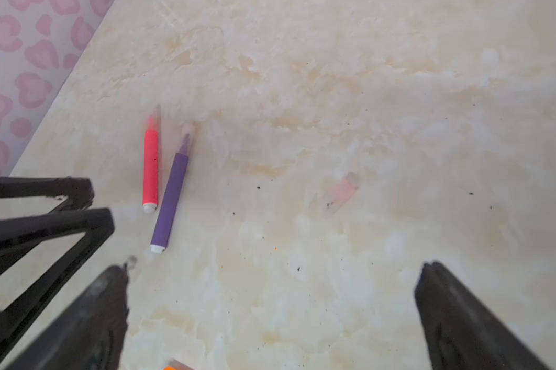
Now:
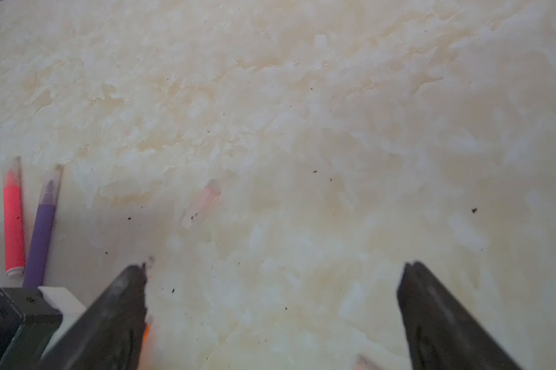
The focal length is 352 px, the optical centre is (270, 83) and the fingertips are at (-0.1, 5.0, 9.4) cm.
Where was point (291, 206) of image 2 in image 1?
[439, 223]
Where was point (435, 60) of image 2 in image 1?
out of view
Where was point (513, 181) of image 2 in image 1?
out of view
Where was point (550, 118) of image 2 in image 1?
out of view
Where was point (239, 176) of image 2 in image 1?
[379, 176]
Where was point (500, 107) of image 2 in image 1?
out of view
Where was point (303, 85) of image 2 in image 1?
[463, 99]
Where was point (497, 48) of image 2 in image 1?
out of view
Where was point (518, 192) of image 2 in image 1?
out of view
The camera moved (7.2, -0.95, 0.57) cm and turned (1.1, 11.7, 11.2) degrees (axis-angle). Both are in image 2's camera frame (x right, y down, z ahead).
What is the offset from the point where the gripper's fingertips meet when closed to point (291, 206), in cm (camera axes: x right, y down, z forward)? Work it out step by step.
In image 1: (439, 223)
Lens distortion: small
With the camera's turn undone = (439, 223) rotated by (-1.1, -11.7, -11.2) degrees = (381, 193)
Disparity in x = 381 - 291 = 90 px
Pixels from centre = 381 - 270 = 111 px
Depth = (focal length × move right - pixels from centre × move ahead) / disparity = (352 × 7.2 - 111 × 0.57) / 90 = (2534.4 - 63.27) / 90 = 2471.13 / 90 = 27.5 cm
Right of the camera ≈ 1.7 cm
Down from the camera ≈ 9.0 cm
Offset = (right, down, depth) - fingertips = (1.7, 9.0, 27.5) - (-0.1, 5.0, 9.4) = (1.8, 4.0, 18.1) cm
If I closed now, would that point be between the fingertips? no
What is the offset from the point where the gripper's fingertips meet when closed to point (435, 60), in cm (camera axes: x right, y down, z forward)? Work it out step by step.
In image 1: out of view, so can't triangulate
Depth by eye ≈ 29.1 cm
Right of the camera = (x - centre x) × depth / focal length = (435 - 270) × 29.1 / 352 = 13.6 cm
Down from the camera = (y - centre y) × depth / focal length = (60 - 83) × 29.1 / 352 = -1.9 cm
Offset = (right, down, depth) - fingertips = (13.6, -1.9, 29.1) - (-0.1, 5.0, 9.4) = (13.7, -6.9, 19.7) cm
If I closed now, would that point be between the fingertips? no
